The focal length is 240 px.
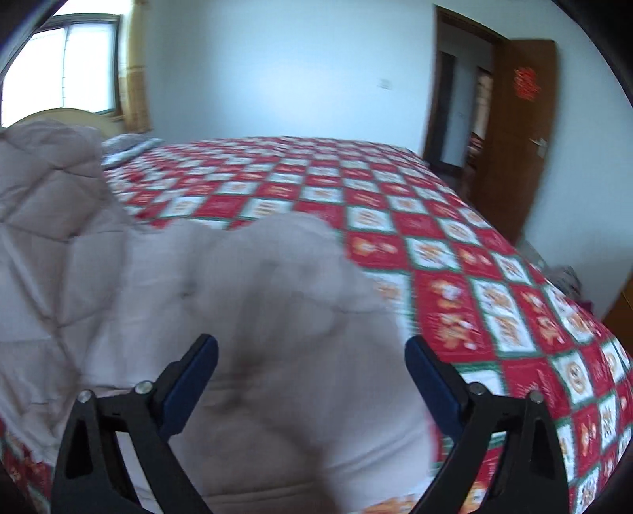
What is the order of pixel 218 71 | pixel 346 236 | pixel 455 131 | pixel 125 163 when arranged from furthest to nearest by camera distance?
pixel 455 131, pixel 218 71, pixel 125 163, pixel 346 236

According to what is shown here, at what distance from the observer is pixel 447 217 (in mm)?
443

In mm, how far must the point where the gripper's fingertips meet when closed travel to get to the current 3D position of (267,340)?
45

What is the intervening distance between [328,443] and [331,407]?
2.3 centimetres

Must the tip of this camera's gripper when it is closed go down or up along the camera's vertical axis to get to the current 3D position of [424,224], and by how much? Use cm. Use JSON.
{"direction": "up", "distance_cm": 12.2}

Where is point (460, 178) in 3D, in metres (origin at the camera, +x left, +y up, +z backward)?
(-2.387, 1.449, -3.094)

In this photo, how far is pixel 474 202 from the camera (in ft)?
6.890

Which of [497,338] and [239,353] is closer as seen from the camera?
[239,353]

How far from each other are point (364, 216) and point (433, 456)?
376 mm

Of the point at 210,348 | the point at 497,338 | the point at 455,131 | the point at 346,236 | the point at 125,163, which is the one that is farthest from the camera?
the point at 455,131

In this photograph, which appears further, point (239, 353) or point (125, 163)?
point (125, 163)

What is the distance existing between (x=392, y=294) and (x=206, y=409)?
0.753 feet

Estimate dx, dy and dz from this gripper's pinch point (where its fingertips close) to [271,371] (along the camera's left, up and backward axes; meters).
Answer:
(0.025, -0.029, -0.017)

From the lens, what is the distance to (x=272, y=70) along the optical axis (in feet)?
4.879

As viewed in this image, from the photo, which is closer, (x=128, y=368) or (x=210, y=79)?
(x=128, y=368)

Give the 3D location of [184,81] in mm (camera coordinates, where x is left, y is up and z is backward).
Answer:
(1140, 1719, -1485)

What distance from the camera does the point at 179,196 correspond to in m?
0.483

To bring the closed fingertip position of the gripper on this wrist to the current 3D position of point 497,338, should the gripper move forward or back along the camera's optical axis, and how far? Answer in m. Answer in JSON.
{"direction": "forward", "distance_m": 0.088}

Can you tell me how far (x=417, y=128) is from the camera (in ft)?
5.614

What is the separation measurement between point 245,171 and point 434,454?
0.689 m

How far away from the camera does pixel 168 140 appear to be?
6.068ft

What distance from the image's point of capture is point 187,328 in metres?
0.161

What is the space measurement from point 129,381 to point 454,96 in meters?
4.272

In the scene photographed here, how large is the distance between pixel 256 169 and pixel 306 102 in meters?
1.523

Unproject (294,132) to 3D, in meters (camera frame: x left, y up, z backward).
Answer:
(0.130, 1.179, -1.841)

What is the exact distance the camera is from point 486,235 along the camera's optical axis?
1.327 feet

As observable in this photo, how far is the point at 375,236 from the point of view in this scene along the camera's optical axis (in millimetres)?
374
